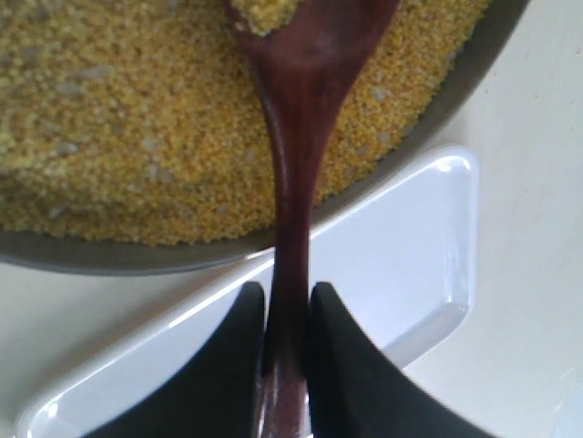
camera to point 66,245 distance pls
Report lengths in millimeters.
~94 millimeters
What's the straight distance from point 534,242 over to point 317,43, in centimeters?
~33.5 centimeters
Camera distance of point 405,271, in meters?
~0.290 meters
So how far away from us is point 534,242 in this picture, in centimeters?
~36.2 centimeters
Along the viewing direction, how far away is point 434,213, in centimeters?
~26.9 centimeters
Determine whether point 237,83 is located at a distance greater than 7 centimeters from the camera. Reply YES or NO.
YES
